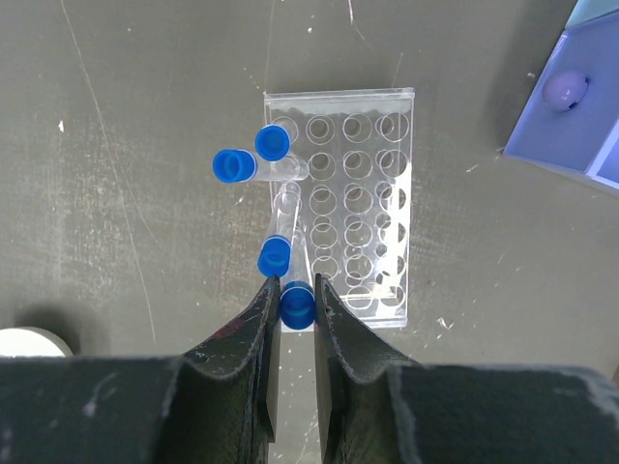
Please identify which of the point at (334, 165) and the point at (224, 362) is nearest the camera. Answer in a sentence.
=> I'd say the point at (224, 362).
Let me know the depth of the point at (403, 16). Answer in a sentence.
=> It's roughly 20.9 cm from the lens.
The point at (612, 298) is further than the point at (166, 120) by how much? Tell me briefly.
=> Around 3.7 cm deeper.
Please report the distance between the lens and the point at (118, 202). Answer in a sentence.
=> I'd say 23.6 cm.
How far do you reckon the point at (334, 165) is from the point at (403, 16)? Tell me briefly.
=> Around 9.1 cm.
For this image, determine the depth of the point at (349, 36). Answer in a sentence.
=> Its depth is about 21.2 cm.
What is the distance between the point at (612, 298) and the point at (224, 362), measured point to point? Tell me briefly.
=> Looks like 29.4 cm.
